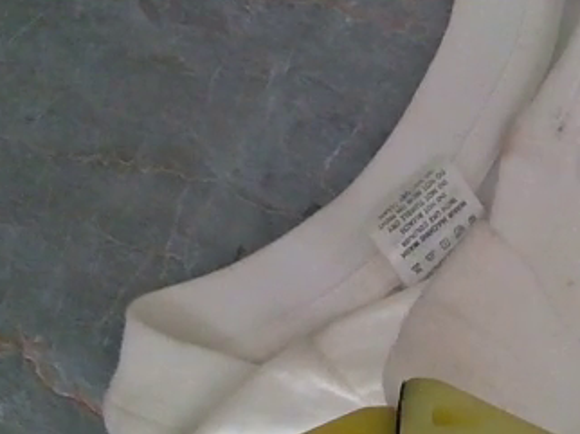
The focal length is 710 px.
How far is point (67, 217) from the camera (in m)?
0.199
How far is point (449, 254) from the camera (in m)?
0.183
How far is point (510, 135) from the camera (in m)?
0.183
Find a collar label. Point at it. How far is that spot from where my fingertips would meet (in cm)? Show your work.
Where the fingertips would meet: pixel (398, 424), depth ≈ 9.4 cm
Collar label: pixel (425, 218), depth ≈ 19.1 cm
Ahead = object depth - fingertip depth = 19.1 - 9.4 = 9.7 cm
Right of the fingertips ≈ 0.9 cm
Down from the fingertips ≈ -1.9 cm
Total distance = sqrt(ahead^2 + right^2 + down^2) = sqrt(9.7^2 + 0.9^2 + (-1.9)^2) = 9.9 cm
